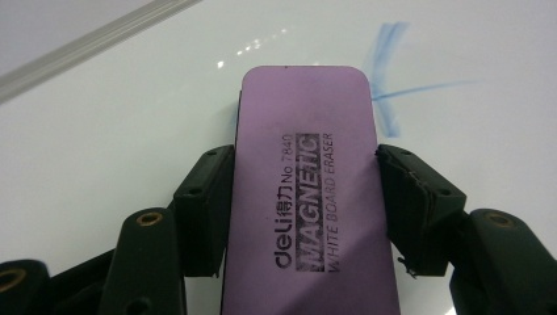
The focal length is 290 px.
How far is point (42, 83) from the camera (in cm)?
15.8
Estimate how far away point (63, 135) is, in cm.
14.3
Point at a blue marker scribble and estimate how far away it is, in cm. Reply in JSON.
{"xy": [392, 32], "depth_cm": 16.2}
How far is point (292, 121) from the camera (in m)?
0.10
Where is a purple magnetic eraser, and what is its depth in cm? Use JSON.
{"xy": [310, 256], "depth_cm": 7.8}
